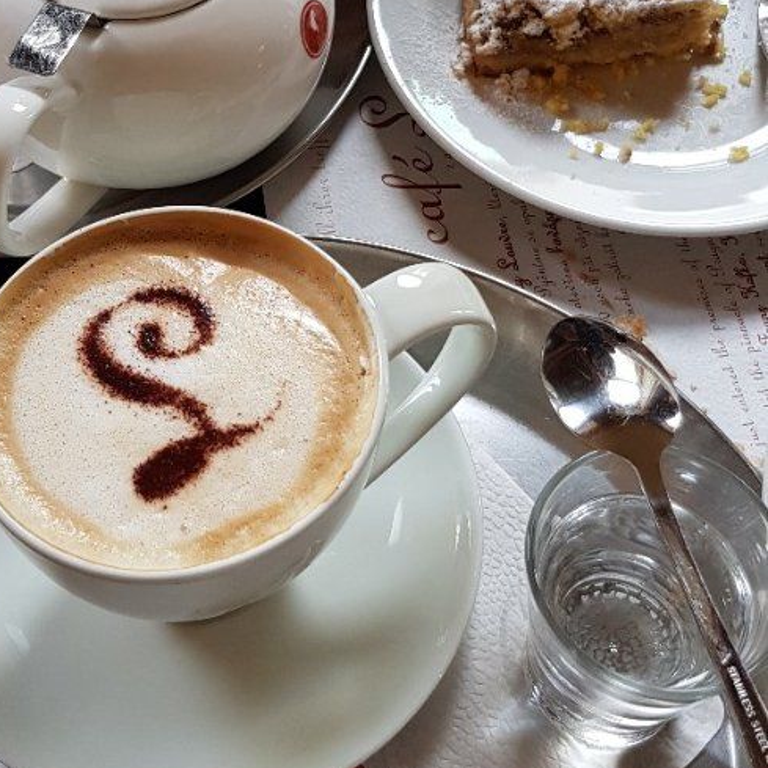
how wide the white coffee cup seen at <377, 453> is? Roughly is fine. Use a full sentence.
To fit around the white coffee cup seen at <377, 453>, the fingers should spread 11 centimetres.

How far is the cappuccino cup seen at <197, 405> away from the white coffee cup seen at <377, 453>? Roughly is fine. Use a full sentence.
The cappuccino cup seen at <197, 405> and the white coffee cup seen at <377, 453> are 4 centimetres apart.

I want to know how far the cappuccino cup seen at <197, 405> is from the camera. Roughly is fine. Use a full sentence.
The cappuccino cup seen at <197, 405> is at a depth of 35 centimetres.

